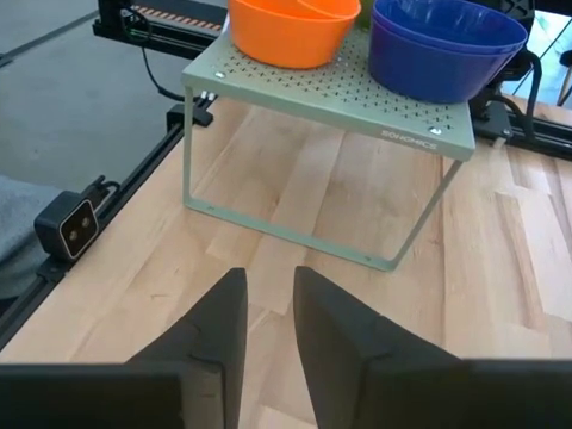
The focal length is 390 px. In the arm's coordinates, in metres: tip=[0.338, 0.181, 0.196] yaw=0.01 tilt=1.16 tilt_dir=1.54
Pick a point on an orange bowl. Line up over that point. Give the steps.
Orange bowl: pixel (288, 36)
Spot straight below the gripper: below the picture
Error right in the picture ≈ 0.034 m
Error up in the picture ≈ 0.262 m
Picture right, in the arm's axes = (cos(yaw), sin(yaw)) = (cos(0.01), sin(0.01)) = (1.000, 0.010)
Picture up, in the arm's axes = (-sin(yaw), cos(yaw)) = (-0.010, 1.000)
Move = error right × picture right + error up × picture up = 0.034 × (1.000, 0.010) + 0.262 × (-0.010, 1.000) = (0.031, 0.262) m
Target = tip + move = (0.338, 0.181) + (0.031, 0.262) = (0.369, 0.443) m
Distance to move = √(0.031² + 0.262²) = 0.264 m
Lined up already (within 0.02 m)? 0.264 ≥ 0.02, so no
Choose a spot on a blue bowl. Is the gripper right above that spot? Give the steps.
Blue bowl: pixel (434, 75)
Spot straight below the gripper: below the picture
Error right in the picture ≈ 0.147 m
Error up in the picture ≈ 0.228 m
Picture right, in the arm's axes = (cos(yaw), sin(yaw)) = (cos(0.01), sin(0.01)) = (1.000, 0.010)
Picture up, in the arm's axes = (-sin(yaw), cos(yaw)) = (-0.010, 1.000)
Move = error right × picture right + error up × picture up = 0.147 × (1.000, 0.010) + 0.228 × (-0.010, 1.000) = (0.145, 0.229) m
Target = tip + move = (0.338, 0.181) + (0.145, 0.229) = (0.483, 0.410) m
Distance to move = √(0.145² + 0.229²) = 0.271 m
Lined up (within 0.02 m)? 0.271 ≥ 0.02, so no
